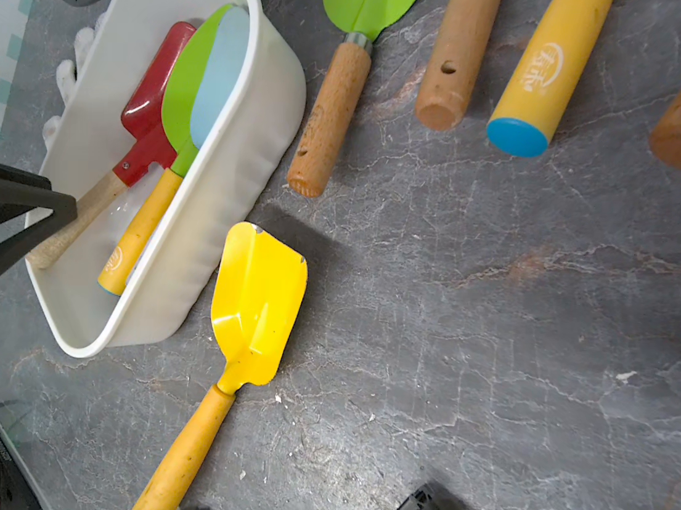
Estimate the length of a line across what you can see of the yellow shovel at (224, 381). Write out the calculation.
Real span ≈ 16.6 cm
Opposite edges: (187, 489), (274, 239)
Apparent span = sqrt((274 - 187)^2 + (489 - 239)^2) = 265 px
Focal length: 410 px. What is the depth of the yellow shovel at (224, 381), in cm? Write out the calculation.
Depth = focal length * real span / apparent span = 410 * 16.6 / 265 = 25.7 cm
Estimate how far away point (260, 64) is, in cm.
22.4
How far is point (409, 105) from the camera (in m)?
0.23
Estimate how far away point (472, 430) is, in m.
0.20
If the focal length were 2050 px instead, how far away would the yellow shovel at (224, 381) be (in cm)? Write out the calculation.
Depth = focal length * real span / apparent span = 2050 * 16.6 / 265 = 128.4 cm
